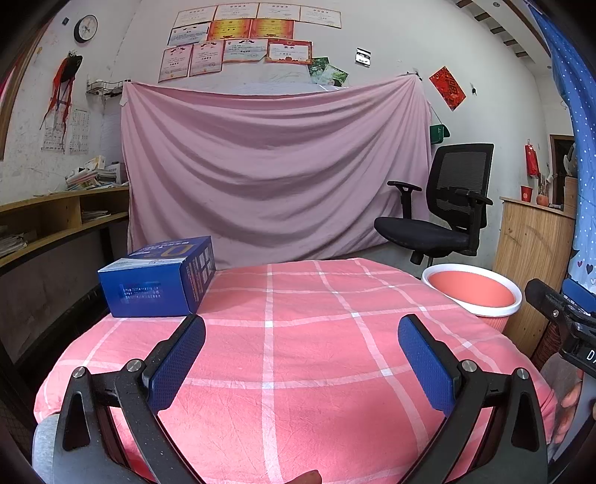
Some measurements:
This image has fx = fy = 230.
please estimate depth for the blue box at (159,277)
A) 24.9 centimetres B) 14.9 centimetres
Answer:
A
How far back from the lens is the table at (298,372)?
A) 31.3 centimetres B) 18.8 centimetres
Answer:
B
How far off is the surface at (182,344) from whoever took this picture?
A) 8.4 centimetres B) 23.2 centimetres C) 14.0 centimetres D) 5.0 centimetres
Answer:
A
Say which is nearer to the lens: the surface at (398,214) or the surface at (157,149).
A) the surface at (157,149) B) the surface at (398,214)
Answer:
A
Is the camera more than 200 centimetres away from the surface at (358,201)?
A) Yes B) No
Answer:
B
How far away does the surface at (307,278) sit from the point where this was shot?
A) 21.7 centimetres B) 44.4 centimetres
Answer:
B
